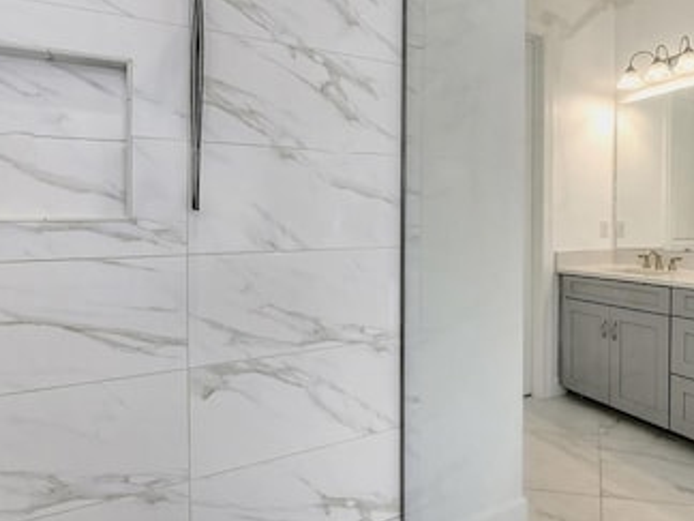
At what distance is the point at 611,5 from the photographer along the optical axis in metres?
1.85

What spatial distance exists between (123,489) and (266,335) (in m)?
0.42

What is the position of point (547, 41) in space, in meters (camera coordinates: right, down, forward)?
(0.82, -0.91, 1.72)

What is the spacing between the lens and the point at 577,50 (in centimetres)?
182

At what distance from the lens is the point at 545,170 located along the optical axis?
5.88 feet

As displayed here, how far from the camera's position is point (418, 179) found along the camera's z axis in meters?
1.37

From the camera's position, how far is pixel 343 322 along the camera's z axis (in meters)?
1.35

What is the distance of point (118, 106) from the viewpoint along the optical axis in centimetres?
118

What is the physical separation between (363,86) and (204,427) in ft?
3.06

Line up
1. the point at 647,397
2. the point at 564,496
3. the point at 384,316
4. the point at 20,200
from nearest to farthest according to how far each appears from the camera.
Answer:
1. the point at 20,200
2. the point at 384,316
3. the point at 564,496
4. the point at 647,397

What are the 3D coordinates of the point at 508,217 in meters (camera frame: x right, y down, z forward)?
(0.52, -0.14, 1.41)

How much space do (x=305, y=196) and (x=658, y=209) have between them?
73.5 inches

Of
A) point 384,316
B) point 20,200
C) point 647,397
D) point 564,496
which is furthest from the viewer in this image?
point 647,397

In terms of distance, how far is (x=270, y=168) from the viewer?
4.12 ft

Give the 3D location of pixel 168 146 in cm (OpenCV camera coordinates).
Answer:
(-37, -26, 119)

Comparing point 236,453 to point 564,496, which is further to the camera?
point 564,496

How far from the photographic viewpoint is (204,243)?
1234mm

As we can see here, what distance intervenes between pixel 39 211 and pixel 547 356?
1831mm

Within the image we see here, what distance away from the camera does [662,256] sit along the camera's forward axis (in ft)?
6.81

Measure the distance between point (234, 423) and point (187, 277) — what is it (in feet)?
1.22

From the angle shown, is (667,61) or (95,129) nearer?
(95,129)

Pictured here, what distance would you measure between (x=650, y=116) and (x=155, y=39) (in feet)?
7.08
